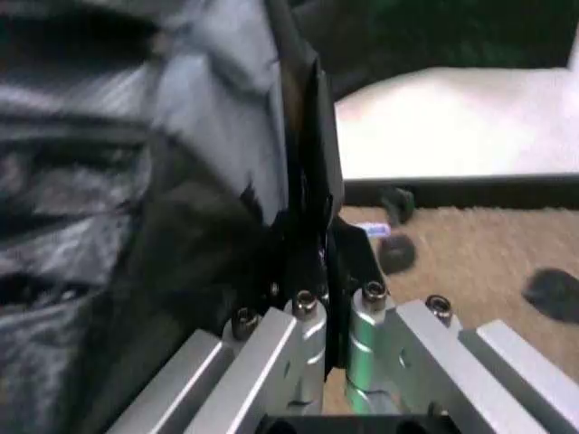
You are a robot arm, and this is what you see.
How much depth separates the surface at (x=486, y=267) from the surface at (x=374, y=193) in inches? 5
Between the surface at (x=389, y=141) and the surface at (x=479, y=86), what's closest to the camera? surface at (x=479, y=86)
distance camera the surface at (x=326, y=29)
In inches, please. 15
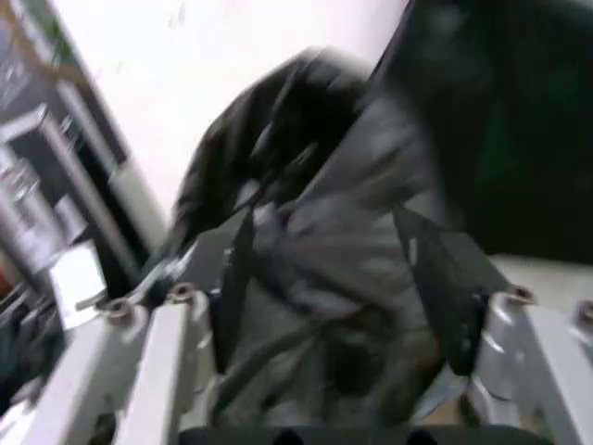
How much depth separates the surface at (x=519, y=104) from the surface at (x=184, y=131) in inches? 12
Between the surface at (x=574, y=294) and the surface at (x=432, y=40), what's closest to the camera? surface at (x=432, y=40)
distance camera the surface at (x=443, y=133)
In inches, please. 17
